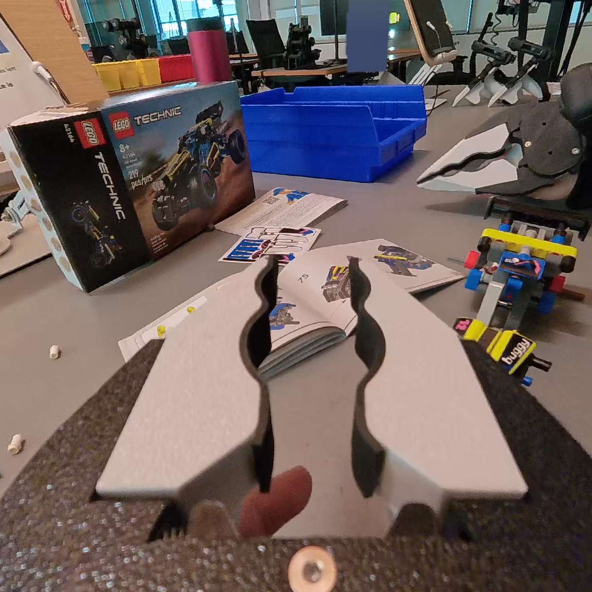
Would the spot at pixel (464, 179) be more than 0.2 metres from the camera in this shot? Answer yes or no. Yes.
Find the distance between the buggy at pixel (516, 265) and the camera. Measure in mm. 229 millimetres.
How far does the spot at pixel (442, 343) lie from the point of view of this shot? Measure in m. 0.092 metres.
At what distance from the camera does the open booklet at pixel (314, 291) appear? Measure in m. 0.318 metres.
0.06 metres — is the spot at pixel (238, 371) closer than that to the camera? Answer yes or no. No.
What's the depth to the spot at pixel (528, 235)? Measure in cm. 24.7 centimetres.
